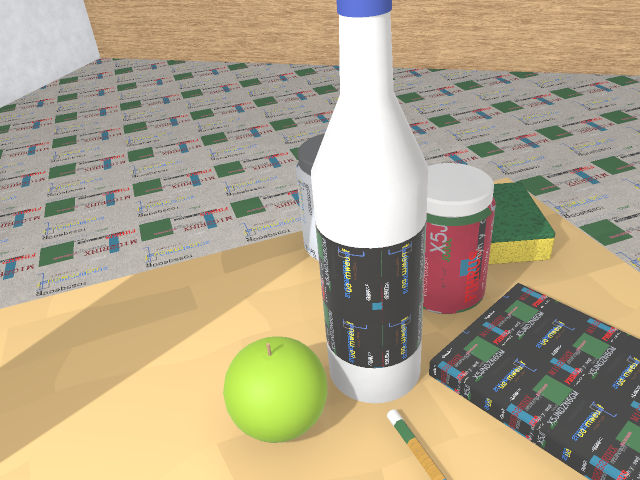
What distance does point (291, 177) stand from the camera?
216.6 cm

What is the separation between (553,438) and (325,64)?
122.33 inches

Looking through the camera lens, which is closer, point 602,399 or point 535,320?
point 602,399

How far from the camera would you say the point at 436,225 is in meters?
0.456

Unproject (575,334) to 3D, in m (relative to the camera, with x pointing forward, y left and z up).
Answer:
(0.459, -0.210, -0.078)

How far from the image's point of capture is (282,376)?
1.250 ft

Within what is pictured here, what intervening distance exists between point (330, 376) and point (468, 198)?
0.184 m

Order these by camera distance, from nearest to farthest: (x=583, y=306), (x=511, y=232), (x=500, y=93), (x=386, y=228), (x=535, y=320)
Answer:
(x=386, y=228) → (x=535, y=320) → (x=583, y=306) → (x=511, y=232) → (x=500, y=93)

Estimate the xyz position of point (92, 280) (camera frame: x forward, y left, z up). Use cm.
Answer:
(171.7, 69.8, -12.4)

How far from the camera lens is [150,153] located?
2.444 meters

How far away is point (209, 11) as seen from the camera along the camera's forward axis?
10.870ft

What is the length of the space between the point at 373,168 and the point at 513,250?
28.5 cm

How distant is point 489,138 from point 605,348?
78.50 inches

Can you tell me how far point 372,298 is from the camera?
14.82 inches

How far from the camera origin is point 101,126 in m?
2.746

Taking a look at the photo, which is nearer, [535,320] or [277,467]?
[277,467]

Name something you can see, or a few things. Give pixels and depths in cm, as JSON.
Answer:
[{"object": "jar", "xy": [457, 237], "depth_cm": 45.8}, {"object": "sponge", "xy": [518, 227], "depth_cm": 56.1}]

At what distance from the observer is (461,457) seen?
394mm
